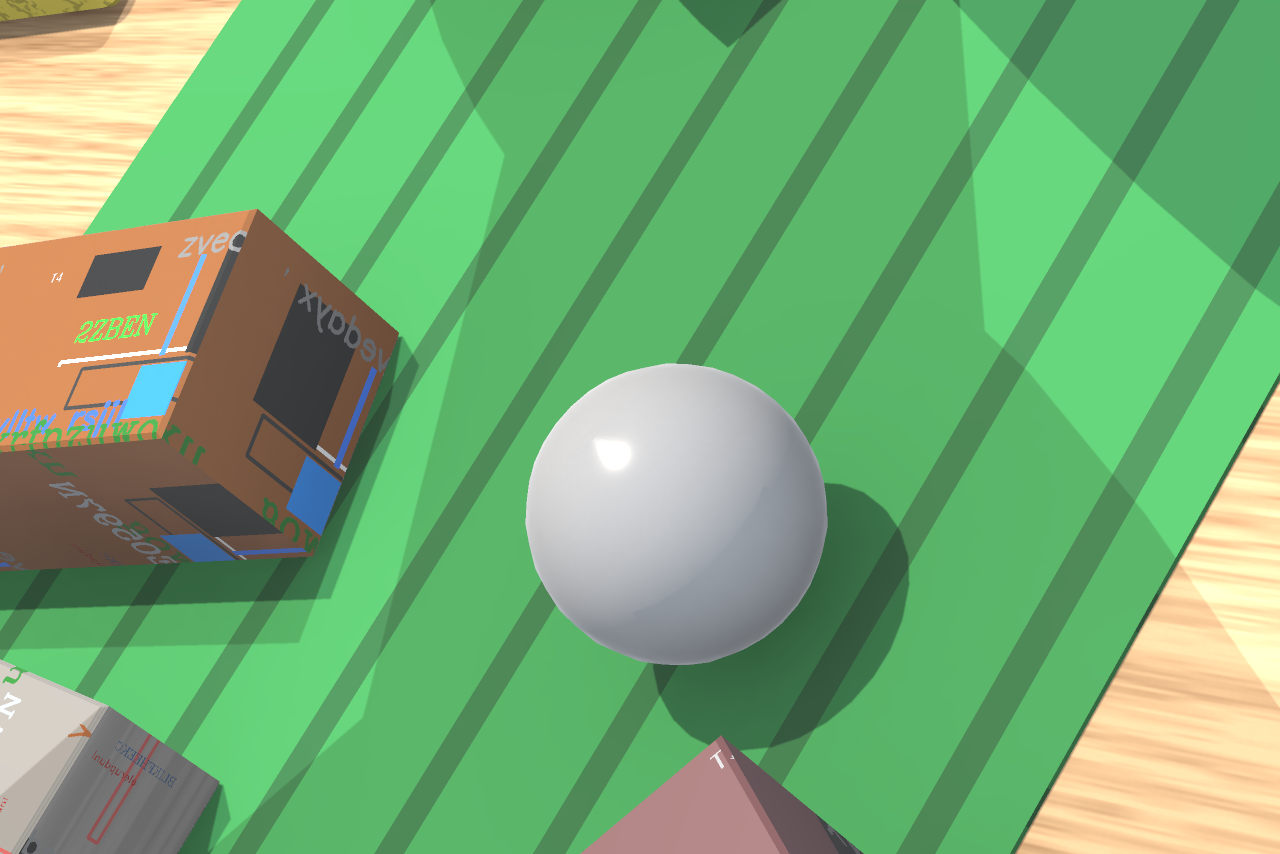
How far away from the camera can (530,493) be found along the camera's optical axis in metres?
0.43

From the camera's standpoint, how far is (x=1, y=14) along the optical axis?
0.68 metres

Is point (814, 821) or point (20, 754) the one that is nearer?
point (814, 821)

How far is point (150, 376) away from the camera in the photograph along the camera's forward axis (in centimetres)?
49.9

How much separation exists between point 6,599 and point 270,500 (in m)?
0.08

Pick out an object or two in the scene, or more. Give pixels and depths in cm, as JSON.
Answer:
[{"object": "ball", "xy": [676, 514], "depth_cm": 41.5}]

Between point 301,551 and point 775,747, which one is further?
point 301,551

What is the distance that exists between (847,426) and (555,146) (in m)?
0.10

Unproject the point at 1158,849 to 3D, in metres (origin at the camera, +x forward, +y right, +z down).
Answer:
(0.386, 0.065, 0.053)

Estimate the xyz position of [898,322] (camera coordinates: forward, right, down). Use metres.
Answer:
(0.463, 0.039, -0.016)

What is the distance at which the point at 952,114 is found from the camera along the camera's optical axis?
481 millimetres

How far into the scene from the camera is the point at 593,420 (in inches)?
16.71

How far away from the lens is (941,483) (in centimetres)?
44.0

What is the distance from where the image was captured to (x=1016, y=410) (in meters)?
0.44

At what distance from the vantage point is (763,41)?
519 millimetres

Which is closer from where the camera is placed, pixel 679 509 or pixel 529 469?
pixel 679 509

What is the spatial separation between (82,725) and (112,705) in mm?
46

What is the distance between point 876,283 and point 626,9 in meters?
0.10
